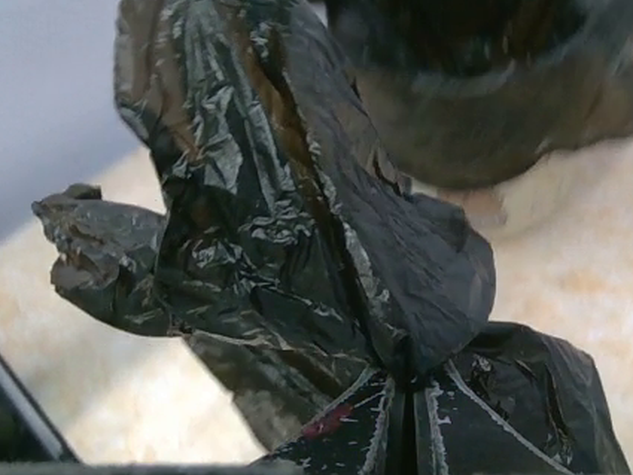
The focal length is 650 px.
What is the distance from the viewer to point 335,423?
90 millimetres

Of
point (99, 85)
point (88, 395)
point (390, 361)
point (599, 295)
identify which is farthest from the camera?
point (99, 85)

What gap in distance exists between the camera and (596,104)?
19.65 inches

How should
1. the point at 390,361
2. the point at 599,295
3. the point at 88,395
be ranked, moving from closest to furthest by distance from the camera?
1. the point at 390,361
2. the point at 599,295
3. the point at 88,395

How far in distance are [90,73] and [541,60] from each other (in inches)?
23.51

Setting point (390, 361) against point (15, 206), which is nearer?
point (390, 361)

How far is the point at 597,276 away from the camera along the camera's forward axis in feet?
2.044

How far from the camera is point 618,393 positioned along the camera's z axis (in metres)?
0.545

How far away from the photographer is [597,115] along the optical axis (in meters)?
0.506

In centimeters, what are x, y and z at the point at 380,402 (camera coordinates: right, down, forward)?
(1.0, 2.5, 9.7)

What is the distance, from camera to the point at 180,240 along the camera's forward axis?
5.37 inches

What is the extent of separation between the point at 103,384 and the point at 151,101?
23.81 inches

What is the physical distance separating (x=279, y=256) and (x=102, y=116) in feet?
2.758

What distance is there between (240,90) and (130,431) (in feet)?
1.905

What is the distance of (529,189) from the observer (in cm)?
62.2

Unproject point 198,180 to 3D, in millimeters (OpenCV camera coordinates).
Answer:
(-22, -11, 131)

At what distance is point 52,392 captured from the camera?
692mm

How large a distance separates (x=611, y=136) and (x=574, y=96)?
0.207 feet

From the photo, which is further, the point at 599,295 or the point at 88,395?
the point at 88,395

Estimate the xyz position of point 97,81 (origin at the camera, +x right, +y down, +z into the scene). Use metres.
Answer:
(-0.272, -0.198, 0.880)

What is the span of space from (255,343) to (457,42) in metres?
0.643

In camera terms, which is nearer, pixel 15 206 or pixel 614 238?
pixel 614 238

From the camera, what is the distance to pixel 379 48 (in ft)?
1.911
